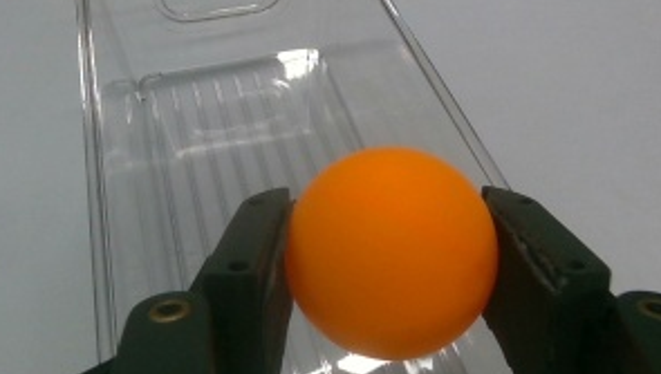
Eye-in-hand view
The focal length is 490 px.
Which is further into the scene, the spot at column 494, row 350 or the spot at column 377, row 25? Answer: spot at column 377, row 25
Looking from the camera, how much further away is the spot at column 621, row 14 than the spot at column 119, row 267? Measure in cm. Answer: 10.5
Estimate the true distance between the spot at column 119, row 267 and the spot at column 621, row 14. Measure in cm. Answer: 30.8
